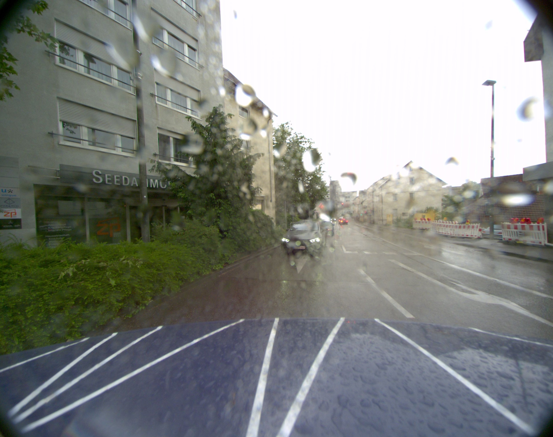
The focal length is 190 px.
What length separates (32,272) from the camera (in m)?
2.70

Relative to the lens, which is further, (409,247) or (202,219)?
(409,247)

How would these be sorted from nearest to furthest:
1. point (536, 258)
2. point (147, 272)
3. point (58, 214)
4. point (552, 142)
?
point (147, 272) < point (536, 258) < point (552, 142) < point (58, 214)

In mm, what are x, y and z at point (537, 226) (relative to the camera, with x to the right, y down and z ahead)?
(14260, 293, 10658)

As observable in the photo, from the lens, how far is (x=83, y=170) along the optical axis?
22.7 ft

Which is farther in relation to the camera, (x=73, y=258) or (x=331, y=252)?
(x=331, y=252)

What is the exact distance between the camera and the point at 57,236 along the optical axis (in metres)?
8.26

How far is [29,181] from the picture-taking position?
6.01 m

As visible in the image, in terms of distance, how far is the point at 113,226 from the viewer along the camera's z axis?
31.6ft

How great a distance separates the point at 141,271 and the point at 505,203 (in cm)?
3838

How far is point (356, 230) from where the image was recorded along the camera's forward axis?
2506 cm

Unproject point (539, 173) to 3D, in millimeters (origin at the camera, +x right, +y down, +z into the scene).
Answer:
(11895, -2156, 8812)

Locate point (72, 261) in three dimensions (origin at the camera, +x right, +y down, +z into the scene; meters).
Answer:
(-3.26, 0.65, 3.08)

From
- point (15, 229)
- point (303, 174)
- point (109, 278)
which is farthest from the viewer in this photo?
point (303, 174)

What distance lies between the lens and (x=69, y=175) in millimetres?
6533

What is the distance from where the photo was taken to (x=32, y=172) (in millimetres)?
6064

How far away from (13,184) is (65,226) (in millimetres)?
3284

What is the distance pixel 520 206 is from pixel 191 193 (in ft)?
121

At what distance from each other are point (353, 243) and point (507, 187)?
43.0 meters

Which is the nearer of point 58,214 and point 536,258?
point 536,258

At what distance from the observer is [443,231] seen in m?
17.3

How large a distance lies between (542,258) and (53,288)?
45.1ft

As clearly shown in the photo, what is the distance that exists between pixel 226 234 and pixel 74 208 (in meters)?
15.0
